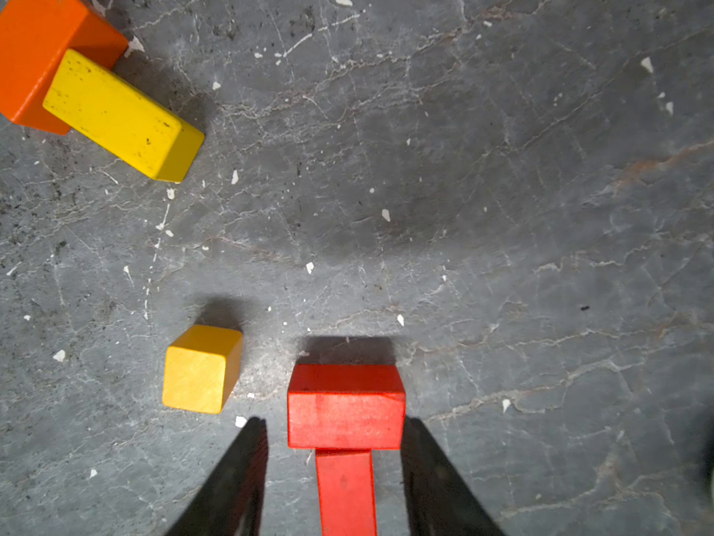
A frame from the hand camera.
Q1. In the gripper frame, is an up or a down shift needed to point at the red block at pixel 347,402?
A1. It's down in the gripper's frame.

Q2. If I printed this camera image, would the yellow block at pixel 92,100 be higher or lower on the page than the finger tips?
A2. The yellow block at pixel 92,100 is higher in the camera image.

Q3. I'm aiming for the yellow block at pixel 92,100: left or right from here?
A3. The answer is left.

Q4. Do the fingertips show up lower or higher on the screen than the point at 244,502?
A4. The fingertips are higher in the image.

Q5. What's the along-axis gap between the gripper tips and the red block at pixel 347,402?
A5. About 5.1cm, forward only.

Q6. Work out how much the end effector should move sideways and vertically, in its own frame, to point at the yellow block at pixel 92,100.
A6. Move the gripper 11.2cm left and 7.8cm up.

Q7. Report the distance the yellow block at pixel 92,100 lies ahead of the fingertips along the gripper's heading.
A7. 9.3cm forward.

